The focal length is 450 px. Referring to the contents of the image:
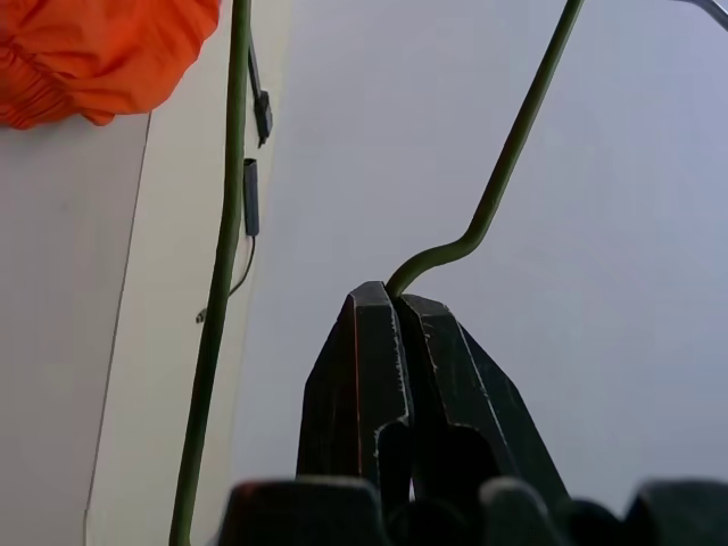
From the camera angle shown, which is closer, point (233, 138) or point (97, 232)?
point (233, 138)

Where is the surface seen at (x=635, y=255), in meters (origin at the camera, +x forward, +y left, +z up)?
(0.592, -0.367, 0.022)

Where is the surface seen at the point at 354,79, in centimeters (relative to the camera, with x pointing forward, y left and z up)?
(61.9, 0.6, 26.7)

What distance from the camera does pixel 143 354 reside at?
1.185 feet

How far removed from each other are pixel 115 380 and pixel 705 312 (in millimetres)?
692

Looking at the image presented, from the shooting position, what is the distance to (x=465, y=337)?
2.88 inches

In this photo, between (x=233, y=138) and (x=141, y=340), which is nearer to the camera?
(x=233, y=138)

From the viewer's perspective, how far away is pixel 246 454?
63.0 cm

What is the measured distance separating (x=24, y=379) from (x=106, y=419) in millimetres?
77

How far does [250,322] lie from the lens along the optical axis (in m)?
0.629

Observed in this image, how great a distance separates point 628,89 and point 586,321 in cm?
31.4

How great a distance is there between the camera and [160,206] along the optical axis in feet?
1.140

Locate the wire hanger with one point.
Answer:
[501, 187]

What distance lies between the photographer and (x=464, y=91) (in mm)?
610

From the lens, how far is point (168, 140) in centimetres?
34.2

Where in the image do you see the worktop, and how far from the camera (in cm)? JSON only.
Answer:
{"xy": [57, 341], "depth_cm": 27.4}

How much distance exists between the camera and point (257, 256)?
62.1 centimetres

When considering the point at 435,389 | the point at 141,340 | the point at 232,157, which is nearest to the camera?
the point at 435,389

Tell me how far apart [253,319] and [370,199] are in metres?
0.233
